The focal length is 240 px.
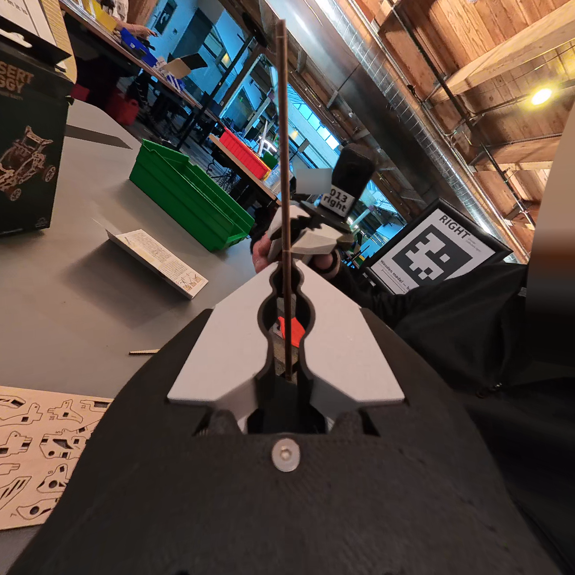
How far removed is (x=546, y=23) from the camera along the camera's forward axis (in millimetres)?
2042

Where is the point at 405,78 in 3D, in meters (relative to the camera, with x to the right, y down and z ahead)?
(1.619, -2.869, 3.314)

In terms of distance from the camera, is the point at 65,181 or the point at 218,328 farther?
the point at 65,181

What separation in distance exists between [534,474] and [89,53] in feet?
11.949

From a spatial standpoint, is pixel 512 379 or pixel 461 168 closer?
pixel 512 379

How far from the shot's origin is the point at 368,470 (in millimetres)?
47

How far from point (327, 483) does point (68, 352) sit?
1.005 ft

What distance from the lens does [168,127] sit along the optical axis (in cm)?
404.0

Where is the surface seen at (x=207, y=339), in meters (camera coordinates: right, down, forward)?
(-0.027, 0.018, 0.081)

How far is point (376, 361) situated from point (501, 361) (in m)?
0.329

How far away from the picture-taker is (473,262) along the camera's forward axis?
2.218 feet

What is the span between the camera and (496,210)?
400.1cm

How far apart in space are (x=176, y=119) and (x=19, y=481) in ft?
18.980

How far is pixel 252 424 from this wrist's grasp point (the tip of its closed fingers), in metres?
0.289

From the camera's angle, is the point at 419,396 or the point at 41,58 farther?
the point at 41,58

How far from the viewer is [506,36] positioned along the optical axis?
8.224 ft

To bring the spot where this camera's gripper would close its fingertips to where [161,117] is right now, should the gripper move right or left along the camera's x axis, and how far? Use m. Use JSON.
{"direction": "left", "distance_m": 1.935}

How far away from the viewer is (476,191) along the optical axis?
3.913 metres

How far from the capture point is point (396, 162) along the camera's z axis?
418.6 centimetres

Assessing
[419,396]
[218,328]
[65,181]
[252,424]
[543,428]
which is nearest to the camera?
[419,396]

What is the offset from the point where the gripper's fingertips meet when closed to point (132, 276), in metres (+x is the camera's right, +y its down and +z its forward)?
(-0.244, -0.002, 0.227)

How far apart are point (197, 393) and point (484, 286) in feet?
1.489

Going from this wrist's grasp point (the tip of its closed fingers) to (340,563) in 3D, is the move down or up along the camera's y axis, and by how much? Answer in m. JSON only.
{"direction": "down", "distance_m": 0.058}

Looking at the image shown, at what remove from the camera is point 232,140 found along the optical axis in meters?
1.814

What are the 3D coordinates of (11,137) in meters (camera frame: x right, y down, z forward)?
(-0.266, -0.144, 0.233)

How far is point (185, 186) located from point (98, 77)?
121.43 inches

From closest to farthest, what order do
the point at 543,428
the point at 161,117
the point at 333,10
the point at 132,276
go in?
the point at 543,428, the point at 132,276, the point at 333,10, the point at 161,117
